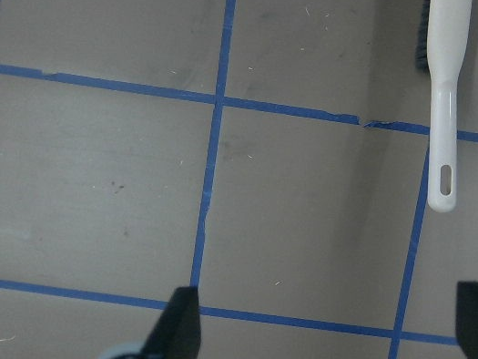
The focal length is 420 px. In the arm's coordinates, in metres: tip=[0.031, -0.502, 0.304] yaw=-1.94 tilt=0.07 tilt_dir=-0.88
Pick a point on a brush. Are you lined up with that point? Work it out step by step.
Brush: pixel (443, 28)
Going straight down, the gripper lands at: (297, 182)
Offset right in the image ≈ 0.138 m
Offset up in the image ≈ 0.151 m
Image right, in the arm's axes = (cos(yaw), sin(yaw)) = (cos(-1.94), sin(-1.94)) = (-0.361, -0.933)
Image up, in the arm's axes = (-sin(yaw), cos(yaw)) = (0.933, -0.361)
Move = offset right × image right + offset up × image up = 0.138 × (-0.361, -0.933) + 0.151 × (0.933, -0.361) = (0.091, -0.183) m
Target = tip + move = (0.031, -0.502) + (0.091, -0.183) = (0.122, -0.685) m
Distance to move = √(0.091² + (-0.183)²) = 0.204 m
Lined up (within 0.02 m)? 0.204 ≥ 0.02, so no
